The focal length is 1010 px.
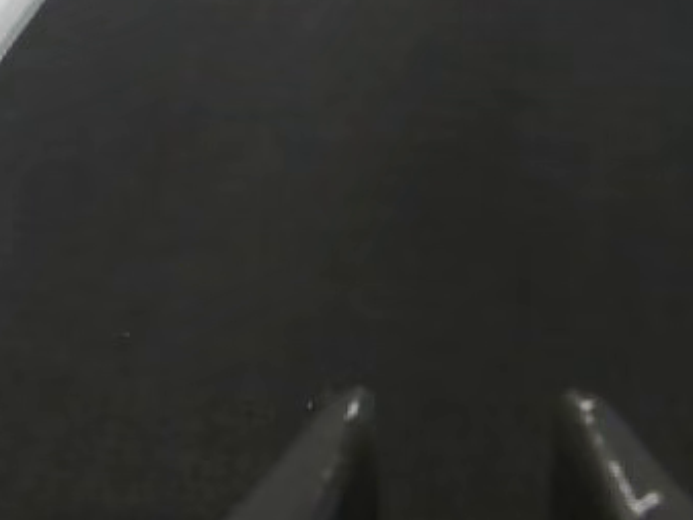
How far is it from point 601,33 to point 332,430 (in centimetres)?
34.9

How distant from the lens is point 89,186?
381mm

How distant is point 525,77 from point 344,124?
0.260ft

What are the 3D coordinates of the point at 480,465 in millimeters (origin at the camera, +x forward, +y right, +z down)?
(306, 40, 62)

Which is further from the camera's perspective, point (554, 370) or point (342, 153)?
point (342, 153)

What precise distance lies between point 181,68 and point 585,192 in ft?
0.564

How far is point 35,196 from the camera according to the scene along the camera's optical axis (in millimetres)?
379

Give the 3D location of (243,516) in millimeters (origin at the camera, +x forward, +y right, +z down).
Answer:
(97, -9, 24)

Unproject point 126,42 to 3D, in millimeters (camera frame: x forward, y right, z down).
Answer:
(431, -92, -92)

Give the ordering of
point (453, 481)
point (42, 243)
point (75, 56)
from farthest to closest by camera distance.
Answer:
point (75, 56), point (42, 243), point (453, 481)

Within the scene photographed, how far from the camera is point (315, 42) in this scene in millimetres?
428

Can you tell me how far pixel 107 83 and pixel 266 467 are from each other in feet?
0.605

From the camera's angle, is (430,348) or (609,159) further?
(609,159)

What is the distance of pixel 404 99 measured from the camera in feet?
1.326

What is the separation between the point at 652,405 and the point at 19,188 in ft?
0.774

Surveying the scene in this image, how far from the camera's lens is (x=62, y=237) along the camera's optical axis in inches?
14.43

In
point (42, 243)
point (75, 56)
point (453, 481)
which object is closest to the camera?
point (453, 481)

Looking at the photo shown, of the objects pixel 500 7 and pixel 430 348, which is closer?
pixel 430 348

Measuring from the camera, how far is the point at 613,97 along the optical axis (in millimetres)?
402

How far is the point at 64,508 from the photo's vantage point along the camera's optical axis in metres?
0.305

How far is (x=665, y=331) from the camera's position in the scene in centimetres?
33.2

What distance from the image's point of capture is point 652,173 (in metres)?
0.376

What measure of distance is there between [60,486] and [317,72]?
0.627ft
